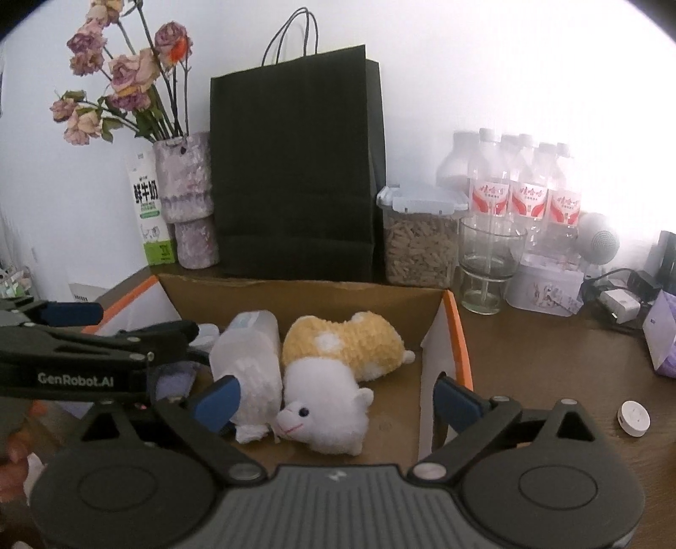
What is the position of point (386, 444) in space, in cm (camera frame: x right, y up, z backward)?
(3.5, -10.4, -21.5)

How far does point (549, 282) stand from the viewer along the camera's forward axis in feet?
1.11

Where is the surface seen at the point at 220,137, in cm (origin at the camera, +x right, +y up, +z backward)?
(-17.7, 25.1, -39.8)

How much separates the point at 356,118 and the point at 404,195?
0.389ft

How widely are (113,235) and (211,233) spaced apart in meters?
0.48

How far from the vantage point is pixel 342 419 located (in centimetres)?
19.2

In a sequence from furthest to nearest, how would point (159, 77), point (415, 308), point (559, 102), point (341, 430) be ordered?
point (159, 77) > point (559, 102) > point (415, 308) > point (341, 430)

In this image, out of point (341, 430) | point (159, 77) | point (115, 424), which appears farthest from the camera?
point (159, 77)

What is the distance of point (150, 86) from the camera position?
31.9 centimetres

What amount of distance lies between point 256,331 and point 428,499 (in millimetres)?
184

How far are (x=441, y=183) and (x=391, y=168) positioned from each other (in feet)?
0.27

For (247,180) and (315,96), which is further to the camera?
(247,180)

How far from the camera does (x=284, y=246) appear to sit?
0.45 metres

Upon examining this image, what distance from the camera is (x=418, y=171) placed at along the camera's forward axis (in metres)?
0.45

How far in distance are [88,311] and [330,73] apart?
0.37 m

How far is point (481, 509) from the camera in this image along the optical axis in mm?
42

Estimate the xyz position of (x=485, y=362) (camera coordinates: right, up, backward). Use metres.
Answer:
(0.148, -0.059, -0.290)

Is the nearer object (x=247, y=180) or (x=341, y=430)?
(x=341, y=430)

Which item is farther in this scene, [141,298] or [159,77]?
[159,77]

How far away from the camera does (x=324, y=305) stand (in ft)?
0.99

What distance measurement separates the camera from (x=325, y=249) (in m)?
0.43

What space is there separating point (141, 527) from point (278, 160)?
0.43 metres

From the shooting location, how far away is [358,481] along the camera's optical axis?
0.05m
